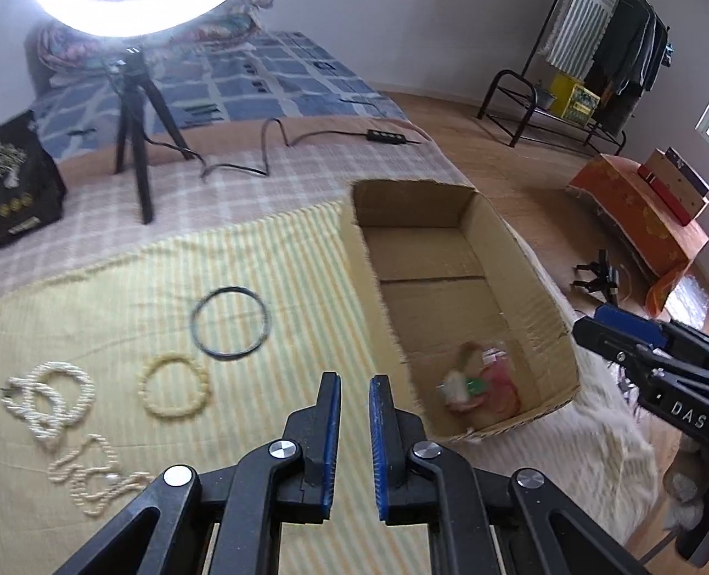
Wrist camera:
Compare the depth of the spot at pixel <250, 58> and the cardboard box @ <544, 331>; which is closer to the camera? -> the cardboard box @ <544, 331>
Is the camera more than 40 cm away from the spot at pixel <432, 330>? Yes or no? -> no
